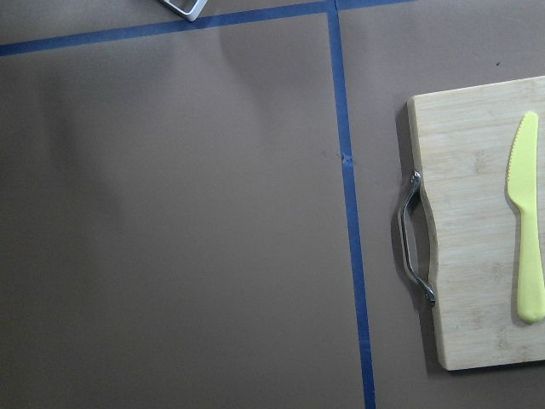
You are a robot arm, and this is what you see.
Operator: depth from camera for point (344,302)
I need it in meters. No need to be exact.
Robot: Roughly 0.35 meters
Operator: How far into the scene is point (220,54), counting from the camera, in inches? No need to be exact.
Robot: Roughly 13 inches
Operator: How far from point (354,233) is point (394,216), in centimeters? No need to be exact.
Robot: Roughly 4 centimeters
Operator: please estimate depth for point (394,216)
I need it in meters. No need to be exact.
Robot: Roughly 0.34 meters
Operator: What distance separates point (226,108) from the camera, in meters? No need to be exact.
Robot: Roughly 0.34 meters
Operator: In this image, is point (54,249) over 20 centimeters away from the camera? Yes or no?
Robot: Yes
